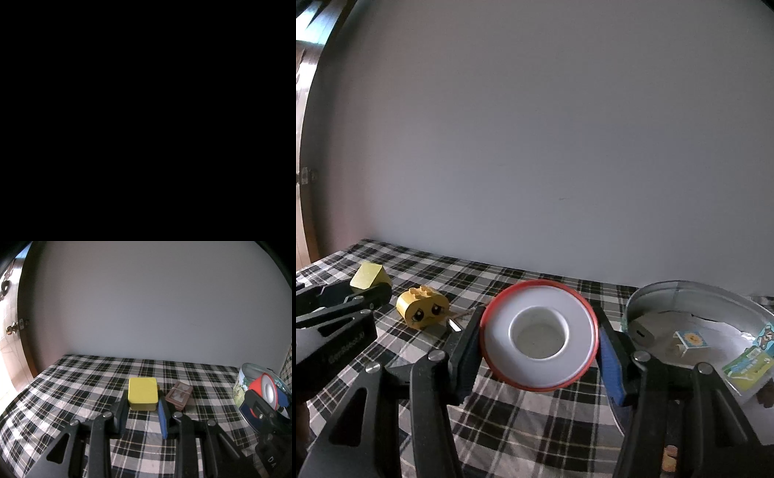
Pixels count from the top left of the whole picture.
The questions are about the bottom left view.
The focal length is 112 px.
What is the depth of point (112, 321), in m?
0.351
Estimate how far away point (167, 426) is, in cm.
6.7
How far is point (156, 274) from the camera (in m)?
0.257
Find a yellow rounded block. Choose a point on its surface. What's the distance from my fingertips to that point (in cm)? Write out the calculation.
Where the fingertips would meet: pixel (142, 394), depth ~ 13.1 cm
Yellow rounded block: pixel (142, 393), depth ~ 10.6 cm
Forward = object depth - fingertip depth = 10.6 - 13.1 = -2.5 cm
Right of the fingertips ~ 0.1 cm
Down from the fingertips ~ -0.7 cm
Total distance = sqrt(forward**2 + right**2 + down**2) = sqrt((-2.5)**2 + 0.1**2 + (-0.7)**2) = 2.6 cm
